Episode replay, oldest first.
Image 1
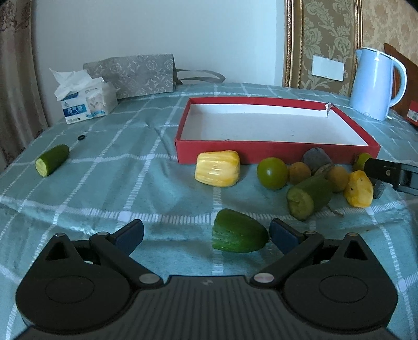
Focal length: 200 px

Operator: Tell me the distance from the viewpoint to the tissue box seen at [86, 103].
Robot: 0.392 meters, roughly.
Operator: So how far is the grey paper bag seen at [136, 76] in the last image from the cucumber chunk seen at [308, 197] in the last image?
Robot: Estimated: 0.543 meters.
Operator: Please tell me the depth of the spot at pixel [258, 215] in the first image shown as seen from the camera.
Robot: 0.175 meters, roughly.
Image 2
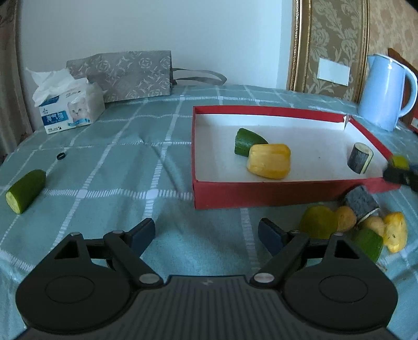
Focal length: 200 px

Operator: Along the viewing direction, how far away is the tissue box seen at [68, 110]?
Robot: I'd say 0.306 meters.
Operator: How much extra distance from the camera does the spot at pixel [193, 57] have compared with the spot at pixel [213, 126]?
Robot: By about 0.345 meters.
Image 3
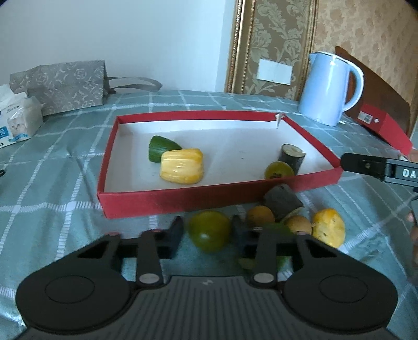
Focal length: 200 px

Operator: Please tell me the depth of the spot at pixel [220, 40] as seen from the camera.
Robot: Maybe 0.666 meters.
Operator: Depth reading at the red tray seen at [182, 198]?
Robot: Maybe 0.174 meters.
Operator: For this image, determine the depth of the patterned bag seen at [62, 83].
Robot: It's about 0.344 meters away.
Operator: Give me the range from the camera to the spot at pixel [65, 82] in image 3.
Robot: 0.347 meters, roughly.
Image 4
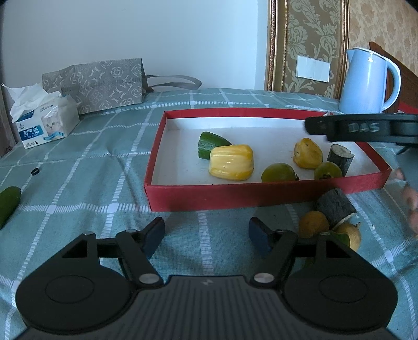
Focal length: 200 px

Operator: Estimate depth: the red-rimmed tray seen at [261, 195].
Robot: Looks like 0.174 meters.
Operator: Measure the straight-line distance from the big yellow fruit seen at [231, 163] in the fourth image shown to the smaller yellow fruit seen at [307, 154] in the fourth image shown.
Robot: About 0.107 meters.
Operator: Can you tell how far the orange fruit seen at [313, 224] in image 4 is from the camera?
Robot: Roughly 0.143 meters from the viewpoint.
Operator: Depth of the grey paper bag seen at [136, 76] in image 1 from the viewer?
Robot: The camera is 0.492 meters from the grey paper bag seen at [136, 76] in image 1.
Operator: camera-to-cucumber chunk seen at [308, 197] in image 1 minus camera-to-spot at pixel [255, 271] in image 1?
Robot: Estimated 0.025 meters.
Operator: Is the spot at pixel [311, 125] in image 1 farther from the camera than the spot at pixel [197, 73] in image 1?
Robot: nope
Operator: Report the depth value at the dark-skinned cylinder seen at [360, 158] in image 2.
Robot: Looks like 0.211 meters.
